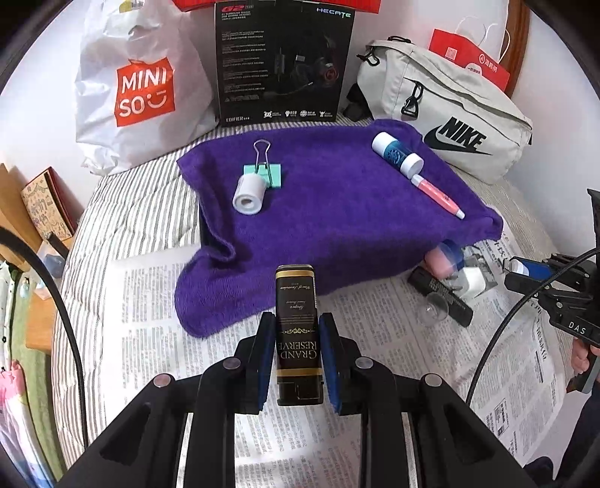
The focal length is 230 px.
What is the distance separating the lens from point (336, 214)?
0.230 m

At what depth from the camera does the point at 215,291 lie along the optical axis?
0.144 meters

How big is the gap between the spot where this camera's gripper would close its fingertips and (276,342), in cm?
2.2

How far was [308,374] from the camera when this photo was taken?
0.105 metres

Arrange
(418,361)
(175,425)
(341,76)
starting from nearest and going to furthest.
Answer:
(175,425) < (418,361) < (341,76)

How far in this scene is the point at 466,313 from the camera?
0.170 metres

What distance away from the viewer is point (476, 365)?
0.148m

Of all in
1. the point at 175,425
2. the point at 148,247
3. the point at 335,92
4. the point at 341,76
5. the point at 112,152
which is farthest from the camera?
the point at 335,92

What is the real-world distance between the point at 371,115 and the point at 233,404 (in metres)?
0.517

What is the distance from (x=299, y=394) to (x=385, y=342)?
0.096m

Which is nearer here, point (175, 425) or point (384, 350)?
point (175, 425)

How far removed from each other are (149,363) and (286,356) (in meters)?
0.120

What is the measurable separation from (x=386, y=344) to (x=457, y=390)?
0.271 ft

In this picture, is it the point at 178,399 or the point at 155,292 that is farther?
the point at 155,292

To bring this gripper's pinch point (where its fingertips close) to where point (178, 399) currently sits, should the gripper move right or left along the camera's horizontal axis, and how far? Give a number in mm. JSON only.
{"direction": "left", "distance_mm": 40}

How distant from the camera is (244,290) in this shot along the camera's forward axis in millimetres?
151

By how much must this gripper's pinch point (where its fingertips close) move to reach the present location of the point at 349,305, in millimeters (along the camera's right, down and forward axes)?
(44, 2, 53)

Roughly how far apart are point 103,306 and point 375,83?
20.08 inches

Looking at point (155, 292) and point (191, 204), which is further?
point (191, 204)

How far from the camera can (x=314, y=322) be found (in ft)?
0.388

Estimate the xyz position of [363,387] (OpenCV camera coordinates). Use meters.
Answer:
(0.023, 0.043, 0.067)

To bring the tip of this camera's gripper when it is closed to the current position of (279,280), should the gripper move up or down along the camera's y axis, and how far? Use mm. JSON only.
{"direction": "up", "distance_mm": 24}

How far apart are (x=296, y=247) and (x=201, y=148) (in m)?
0.170

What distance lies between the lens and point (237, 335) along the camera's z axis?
0.164 meters

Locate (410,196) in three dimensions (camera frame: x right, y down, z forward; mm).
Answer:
(145, -81, 259)

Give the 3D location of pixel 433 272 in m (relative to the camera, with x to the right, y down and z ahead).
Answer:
(0.131, 0.011, 0.193)

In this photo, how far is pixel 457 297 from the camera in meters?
0.179
